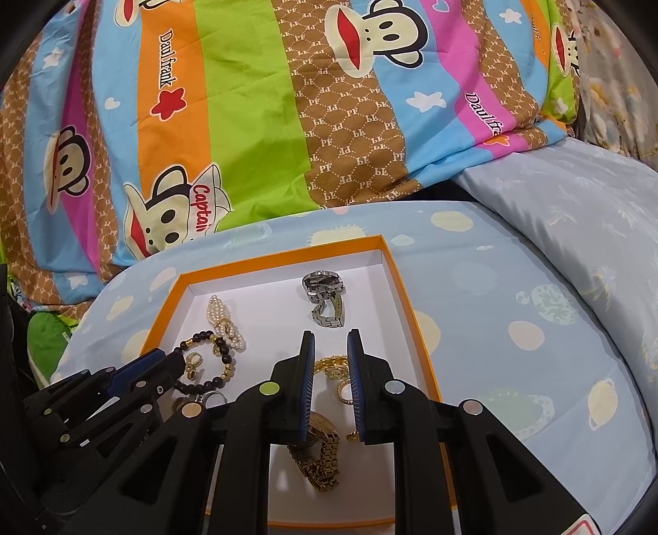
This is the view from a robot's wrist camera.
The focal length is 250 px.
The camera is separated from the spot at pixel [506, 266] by 196 mm.
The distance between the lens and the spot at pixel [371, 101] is 322 mm.
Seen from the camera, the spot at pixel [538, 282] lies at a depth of 172 mm.
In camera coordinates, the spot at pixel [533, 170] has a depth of 259 mm.
